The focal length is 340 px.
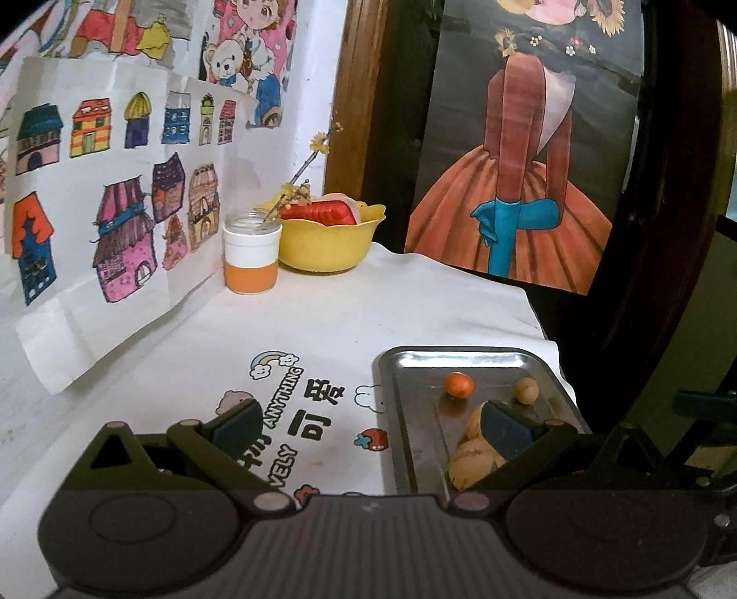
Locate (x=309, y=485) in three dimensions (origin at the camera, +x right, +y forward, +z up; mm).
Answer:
(-45, 227, -121)

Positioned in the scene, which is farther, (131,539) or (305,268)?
(305,268)

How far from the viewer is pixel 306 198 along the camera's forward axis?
48.7cm

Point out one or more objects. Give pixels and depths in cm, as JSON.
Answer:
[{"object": "tray", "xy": [405, 415], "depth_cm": 30.6}, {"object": "melons", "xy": [474, 456], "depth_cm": 22.3}]

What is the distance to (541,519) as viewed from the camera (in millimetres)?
49

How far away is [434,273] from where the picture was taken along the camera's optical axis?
0.617m

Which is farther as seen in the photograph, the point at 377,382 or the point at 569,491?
the point at 377,382

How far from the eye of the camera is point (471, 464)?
8.68 inches

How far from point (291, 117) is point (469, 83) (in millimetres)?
456

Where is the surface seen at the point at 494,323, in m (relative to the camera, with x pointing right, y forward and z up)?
(0.184, 0.488, -0.004)

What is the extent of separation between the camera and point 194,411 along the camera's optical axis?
26.4 cm

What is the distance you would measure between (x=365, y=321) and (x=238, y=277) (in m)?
0.184

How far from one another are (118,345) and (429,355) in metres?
0.333

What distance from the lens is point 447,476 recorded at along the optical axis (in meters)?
0.248

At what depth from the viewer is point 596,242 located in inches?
32.26

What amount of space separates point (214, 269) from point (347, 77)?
437 millimetres

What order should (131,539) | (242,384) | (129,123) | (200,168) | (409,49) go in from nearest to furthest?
(131,539) → (129,123) → (242,384) → (200,168) → (409,49)

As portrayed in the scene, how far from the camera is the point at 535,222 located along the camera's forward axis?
2.701 feet
